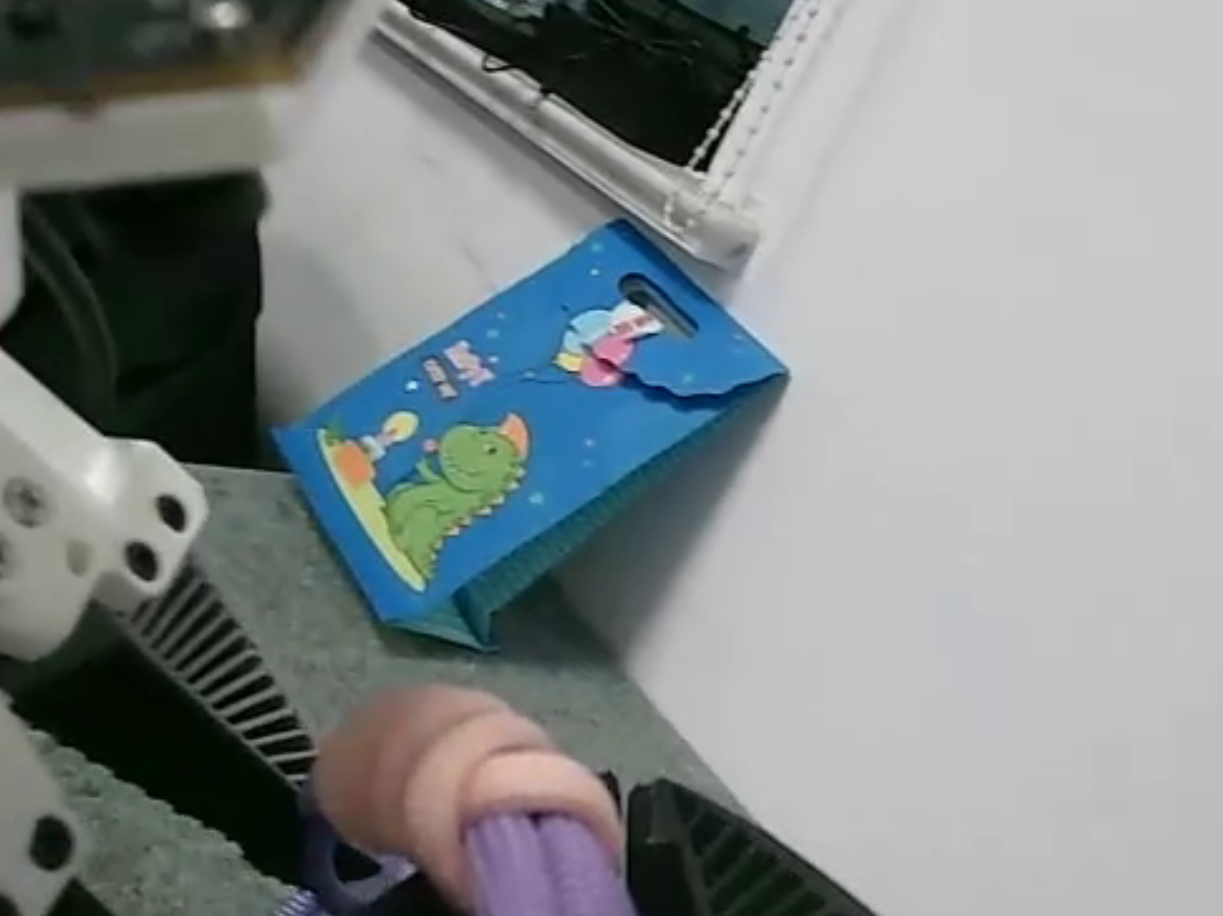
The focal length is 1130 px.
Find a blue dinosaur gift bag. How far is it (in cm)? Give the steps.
Position in the image: (528, 425)
Edges: (346, 562), (729, 318)
Size in pixels = sqrt((729 - 346)**2 + (562 - 318)**2) = 454 px
Real size ~ 26.9 cm
Depth = focal length * real size / size in pixels = 1130 * 26.9 / 454 = 67.0 cm
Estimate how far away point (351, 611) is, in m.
0.62
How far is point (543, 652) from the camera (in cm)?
67.3
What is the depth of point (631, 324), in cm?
70.9
